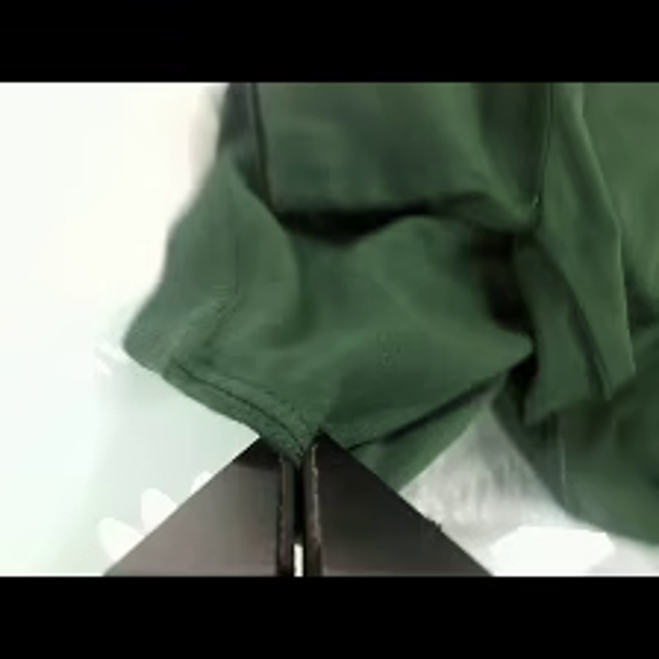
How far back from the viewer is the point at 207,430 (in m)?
0.278

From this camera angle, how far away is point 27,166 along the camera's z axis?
0.253 m

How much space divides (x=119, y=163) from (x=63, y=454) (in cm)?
11.0

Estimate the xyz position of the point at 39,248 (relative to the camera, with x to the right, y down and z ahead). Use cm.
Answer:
(-9.7, -3.3, 25.6)

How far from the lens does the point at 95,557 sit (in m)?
0.263

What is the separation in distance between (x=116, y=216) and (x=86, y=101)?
0.043 metres

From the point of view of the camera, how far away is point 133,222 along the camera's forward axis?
26.7 centimetres

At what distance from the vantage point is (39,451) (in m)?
0.257

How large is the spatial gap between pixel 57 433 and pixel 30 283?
5.5 centimetres

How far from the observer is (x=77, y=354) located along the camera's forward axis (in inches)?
10.27

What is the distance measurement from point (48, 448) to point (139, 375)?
0.042m

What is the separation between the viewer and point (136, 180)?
10.52 inches

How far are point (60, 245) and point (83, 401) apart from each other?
0.058m

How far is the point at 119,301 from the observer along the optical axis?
0.266 metres

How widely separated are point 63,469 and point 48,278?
0.231ft

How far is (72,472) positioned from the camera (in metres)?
0.261

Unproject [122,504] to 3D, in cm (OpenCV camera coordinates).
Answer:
(-7.0, 6.2, 26.7)

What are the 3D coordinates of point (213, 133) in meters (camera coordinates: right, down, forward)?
(-0.037, -0.081, 0.277)
